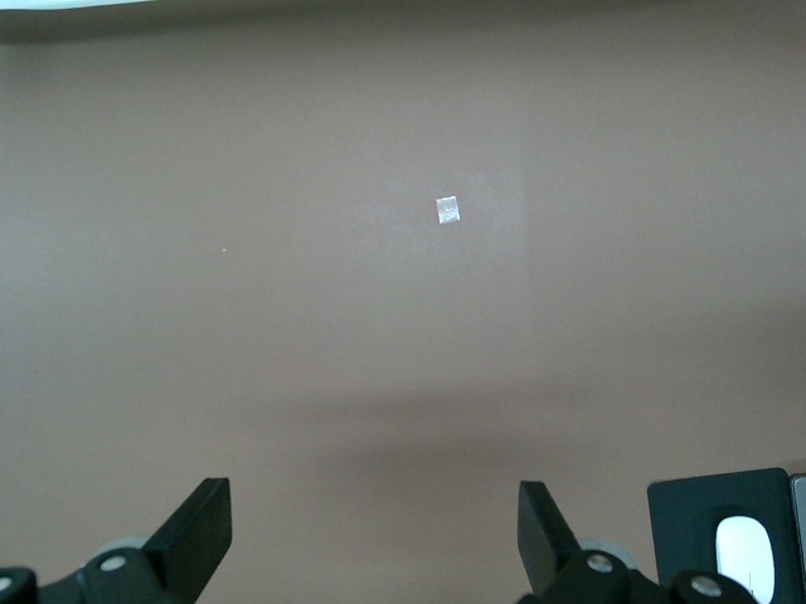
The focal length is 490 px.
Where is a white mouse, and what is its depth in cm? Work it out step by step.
Pixel: (746, 560)
Edges: (717, 559), (772, 559)
Apparent size = 772 - 717 = 55 px
True size ≈ 6.1 cm
Depth = focal length × true size / apparent size = 490 × 6.1 / 55 = 54.3 cm
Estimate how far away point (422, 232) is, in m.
0.585
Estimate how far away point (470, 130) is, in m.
0.575
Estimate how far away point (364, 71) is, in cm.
57.8
